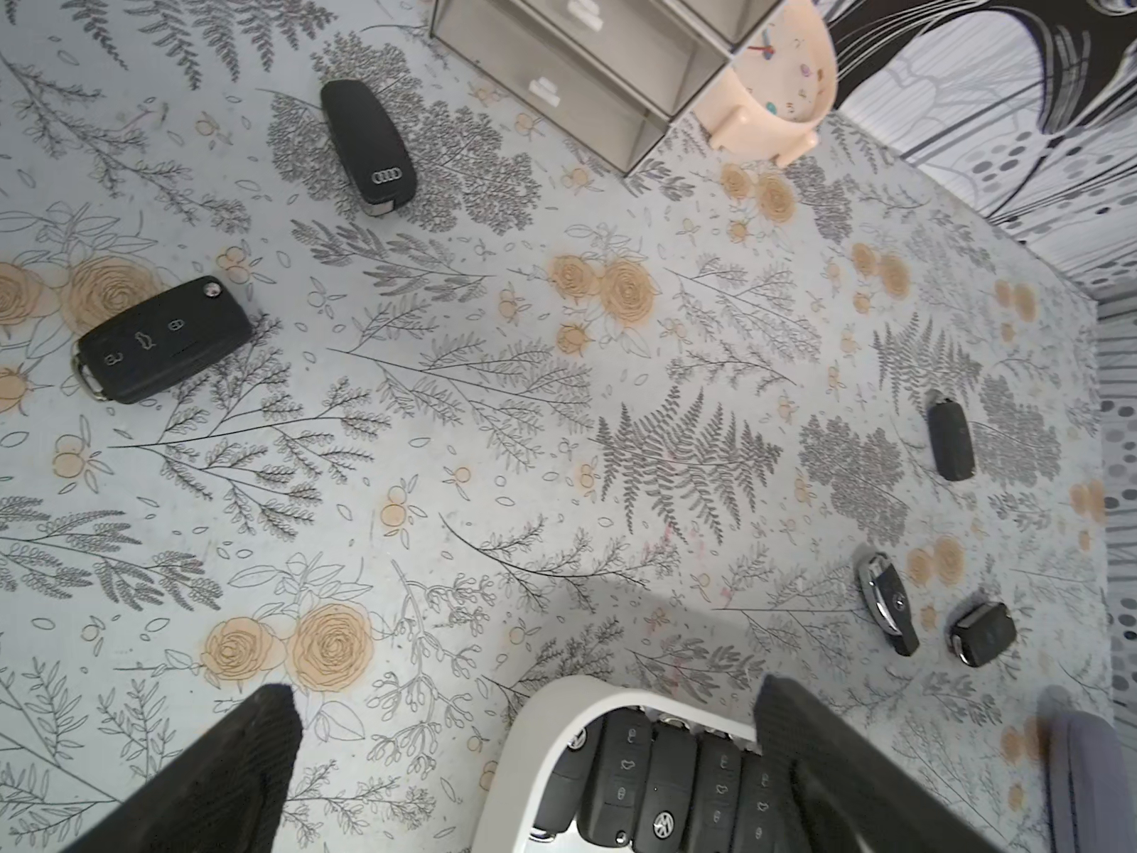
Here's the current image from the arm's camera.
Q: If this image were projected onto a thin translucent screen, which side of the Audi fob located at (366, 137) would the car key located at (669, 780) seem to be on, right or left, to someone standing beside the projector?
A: right
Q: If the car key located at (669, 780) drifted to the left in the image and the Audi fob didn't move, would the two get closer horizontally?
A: yes
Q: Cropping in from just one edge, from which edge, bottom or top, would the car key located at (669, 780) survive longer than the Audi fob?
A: top
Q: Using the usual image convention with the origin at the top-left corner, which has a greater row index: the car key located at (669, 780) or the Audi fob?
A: the car key
